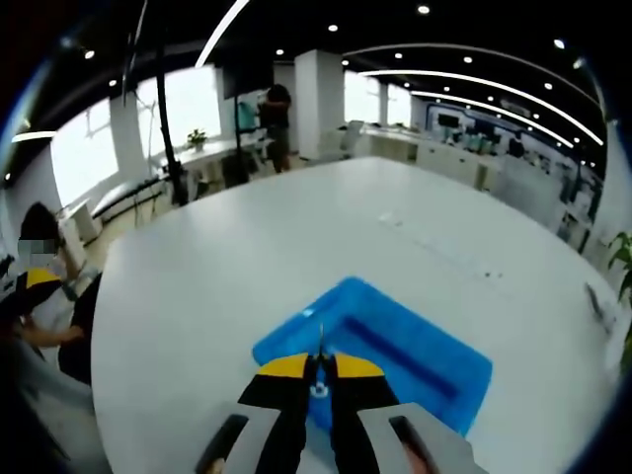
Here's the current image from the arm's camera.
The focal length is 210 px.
[request] Is the blue container at 394,355 farther from the camera than the spot at pixel 446,233, or is it the other way around?
[reply] The farther one is the spot at pixel 446,233.
[request] Estimate the distance between the camera and the spot at pixel 204,115. (Unit: centimeters) Round it.
[reply] I'd say 257 cm.
[request] how about the spot at pixel 400,355, is it farther than 37 cm from the camera
Return a boolean.
[reply] false
[request] Looking at this photo, what's the depth of the spot at pixel 193,139? (Unit: centimeters) Round it.
[reply] I'd estimate 201 cm.
[request] distance from the blue container at 394,355 to the spot at pixel 204,115? (Unit: centimeters) Round it.
[reply] roughly 394 cm
